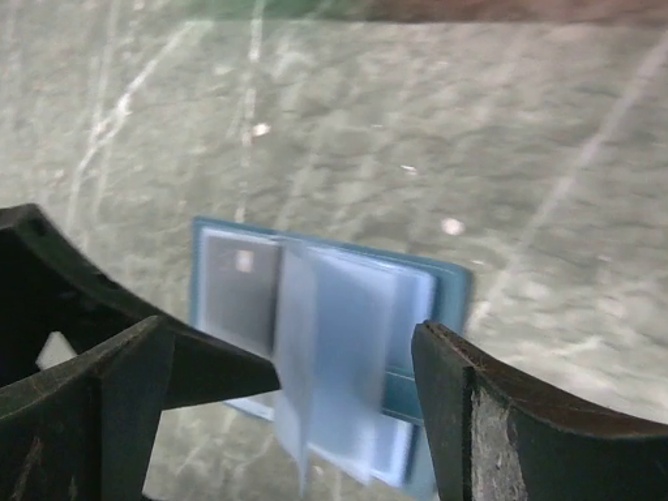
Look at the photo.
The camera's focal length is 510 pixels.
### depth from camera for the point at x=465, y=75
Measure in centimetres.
20.1

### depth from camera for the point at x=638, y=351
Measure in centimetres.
17.5

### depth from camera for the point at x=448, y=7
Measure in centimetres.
20.3

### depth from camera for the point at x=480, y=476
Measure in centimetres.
9.3

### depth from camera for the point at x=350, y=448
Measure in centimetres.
22.4

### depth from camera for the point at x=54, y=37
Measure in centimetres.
36.7

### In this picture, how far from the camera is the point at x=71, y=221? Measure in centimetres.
37.3

